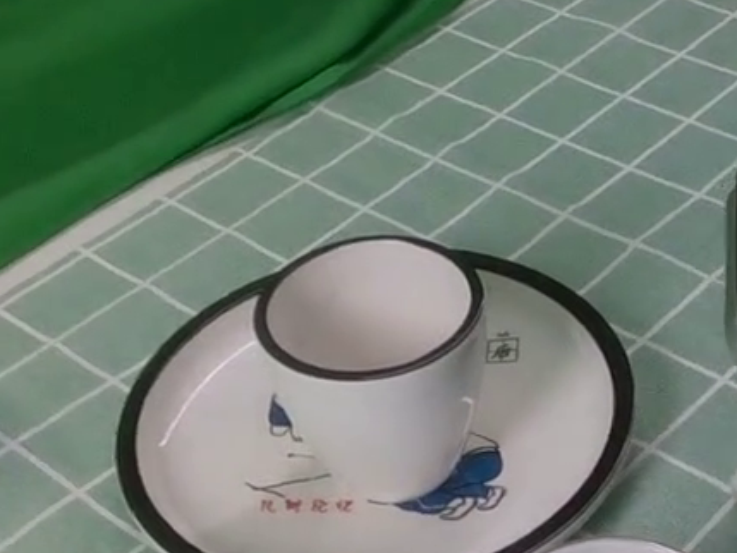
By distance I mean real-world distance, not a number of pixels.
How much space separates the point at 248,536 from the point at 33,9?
0.267m

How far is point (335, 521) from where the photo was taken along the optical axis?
0.550m

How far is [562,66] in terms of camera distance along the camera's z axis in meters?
0.788

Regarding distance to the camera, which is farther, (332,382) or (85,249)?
(85,249)

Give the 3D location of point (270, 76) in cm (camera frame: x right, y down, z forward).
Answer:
(-4.7, -9.8, 78.3)

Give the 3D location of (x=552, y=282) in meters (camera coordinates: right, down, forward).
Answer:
(0.073, 0.002, 0.614)

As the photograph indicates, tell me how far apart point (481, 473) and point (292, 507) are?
0.225 ft

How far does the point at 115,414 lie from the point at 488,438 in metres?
0.150

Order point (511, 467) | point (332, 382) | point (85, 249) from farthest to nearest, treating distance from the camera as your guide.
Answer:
1. point (85, 249)
2. point (511, 467)
3. point (332, 382)

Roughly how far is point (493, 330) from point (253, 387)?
9.6 cm

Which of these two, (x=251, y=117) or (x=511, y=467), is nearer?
(x=511, y=467)

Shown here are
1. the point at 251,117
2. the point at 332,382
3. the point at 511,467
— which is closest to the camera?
the point at 332,382

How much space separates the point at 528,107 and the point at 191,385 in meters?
0.246

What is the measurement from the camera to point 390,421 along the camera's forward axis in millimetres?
507

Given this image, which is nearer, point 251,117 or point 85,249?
point 85,249

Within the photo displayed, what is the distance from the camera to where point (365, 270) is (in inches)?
21.39

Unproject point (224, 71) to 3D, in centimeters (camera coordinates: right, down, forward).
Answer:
(-6.8, -9.9, 77.2)

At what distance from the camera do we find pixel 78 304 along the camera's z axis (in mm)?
681

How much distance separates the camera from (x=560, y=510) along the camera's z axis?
1.698ft

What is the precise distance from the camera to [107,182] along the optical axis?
73.6cm

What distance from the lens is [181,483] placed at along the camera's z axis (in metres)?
0.567

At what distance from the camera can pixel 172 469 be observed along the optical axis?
1.874 ft

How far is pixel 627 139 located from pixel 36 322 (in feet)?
0.913
